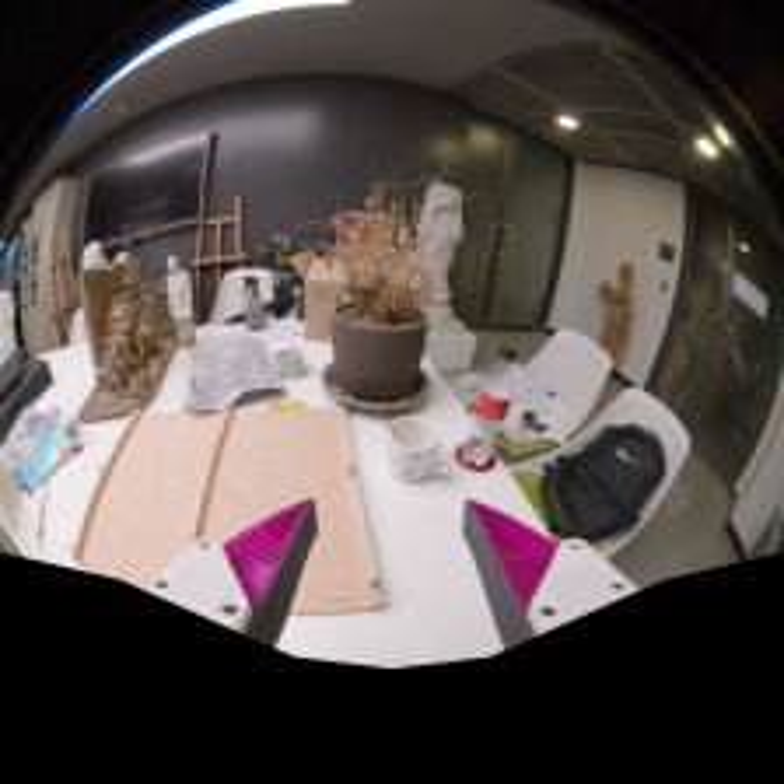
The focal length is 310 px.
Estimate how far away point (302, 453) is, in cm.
56.2
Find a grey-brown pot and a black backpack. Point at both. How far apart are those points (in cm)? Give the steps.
Grey-brown pot: pixel (372, 362), depth ~ 64.4 cm
Black backpack: pixel (600, 491), depth ~ 73.8 cm
Offset across the image ~ 77.0 cm
Depth offset = 73.8 - 64.4 = 9.4 cm
Distance = sqrt(offset across the image**2 + depth offset**2) = sqrt(77.0**2 + 9.4**2) = 77.6 cm
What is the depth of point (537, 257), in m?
3.248
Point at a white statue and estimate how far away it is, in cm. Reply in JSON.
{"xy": [176, 281], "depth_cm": 189.7}
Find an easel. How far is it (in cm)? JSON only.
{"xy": [239, 257], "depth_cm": 208.2}
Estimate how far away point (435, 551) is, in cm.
41.7
